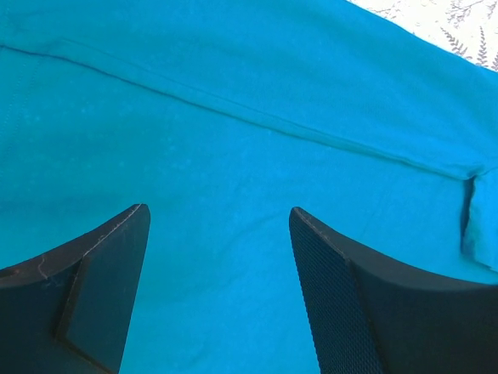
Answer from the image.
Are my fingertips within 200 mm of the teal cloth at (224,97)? Yes
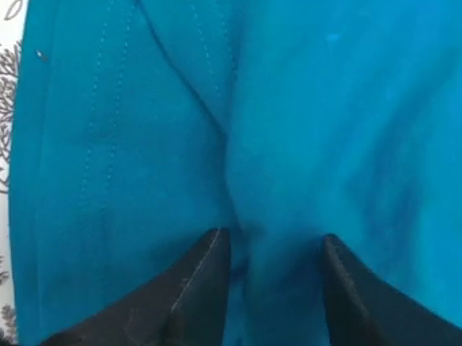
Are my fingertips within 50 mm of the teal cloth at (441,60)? No
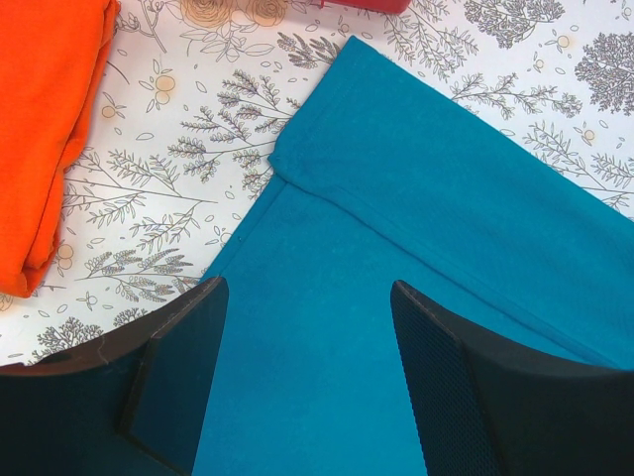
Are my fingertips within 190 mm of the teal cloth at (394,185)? Yes
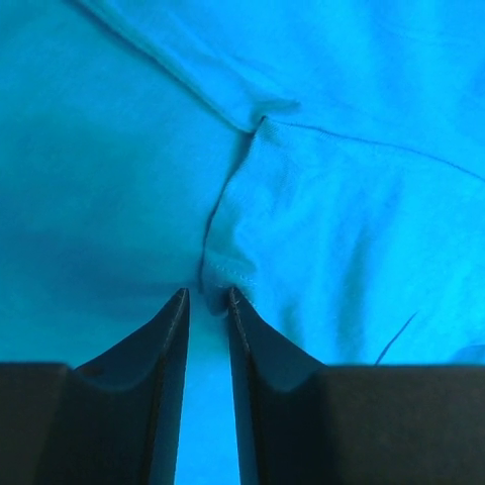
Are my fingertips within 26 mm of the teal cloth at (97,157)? No
